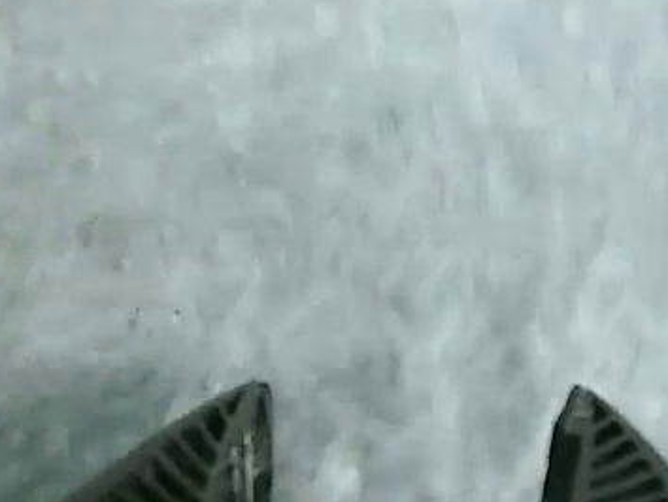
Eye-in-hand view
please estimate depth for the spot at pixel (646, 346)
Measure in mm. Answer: 174 mm
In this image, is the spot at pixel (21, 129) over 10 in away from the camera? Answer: no
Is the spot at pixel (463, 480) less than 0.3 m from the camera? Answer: yes
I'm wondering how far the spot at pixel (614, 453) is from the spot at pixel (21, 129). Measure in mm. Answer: 143 mm
